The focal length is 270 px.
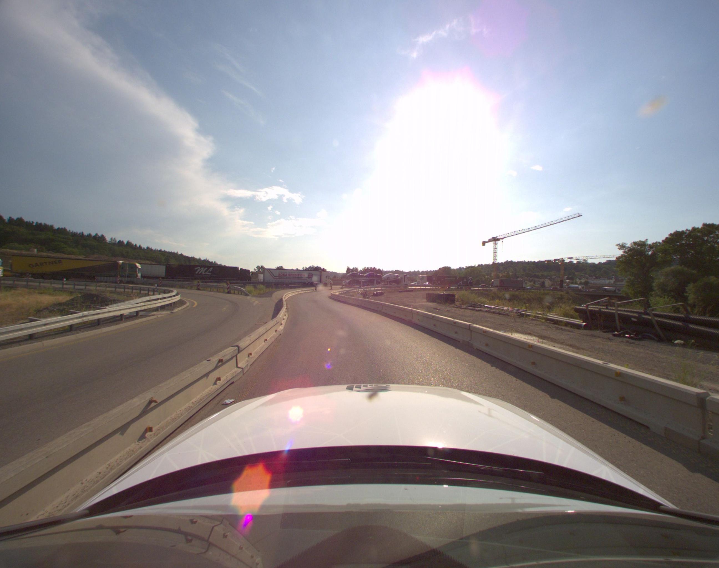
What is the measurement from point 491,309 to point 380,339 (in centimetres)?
1649

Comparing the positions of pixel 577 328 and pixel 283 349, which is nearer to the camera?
pixel 283 349

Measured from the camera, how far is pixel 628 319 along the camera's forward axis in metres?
11.3

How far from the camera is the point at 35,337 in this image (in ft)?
27.3

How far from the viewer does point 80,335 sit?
26.9ft

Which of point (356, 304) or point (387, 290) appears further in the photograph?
point (387, 290)

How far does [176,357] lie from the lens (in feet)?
18.9

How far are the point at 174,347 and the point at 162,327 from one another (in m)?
4.35

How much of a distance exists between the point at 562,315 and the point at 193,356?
18.8 meters

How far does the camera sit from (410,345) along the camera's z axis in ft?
21.2

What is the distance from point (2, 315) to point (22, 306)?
597cm

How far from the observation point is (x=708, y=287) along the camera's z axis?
7722 cm

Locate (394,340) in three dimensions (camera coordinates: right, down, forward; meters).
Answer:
(0.80, 1.51, 7.14)

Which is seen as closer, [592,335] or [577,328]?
[592,335]

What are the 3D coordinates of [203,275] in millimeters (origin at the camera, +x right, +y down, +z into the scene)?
(-34555, -1514, 57743)

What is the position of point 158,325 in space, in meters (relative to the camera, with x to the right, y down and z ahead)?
(-8.12, 1.66, 10.60)

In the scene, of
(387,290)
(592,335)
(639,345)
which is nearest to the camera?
(639,345)

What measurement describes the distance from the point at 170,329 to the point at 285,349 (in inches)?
230

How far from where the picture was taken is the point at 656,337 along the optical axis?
33.5ft

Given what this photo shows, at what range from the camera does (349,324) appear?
1013 cm

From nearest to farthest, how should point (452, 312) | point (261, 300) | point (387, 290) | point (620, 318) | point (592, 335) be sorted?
point (592, 335), point (620, 318), point (452, 312), point (261, 300), point (387, 290)

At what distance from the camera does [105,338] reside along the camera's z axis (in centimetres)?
798

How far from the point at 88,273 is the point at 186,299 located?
41643 millimetres
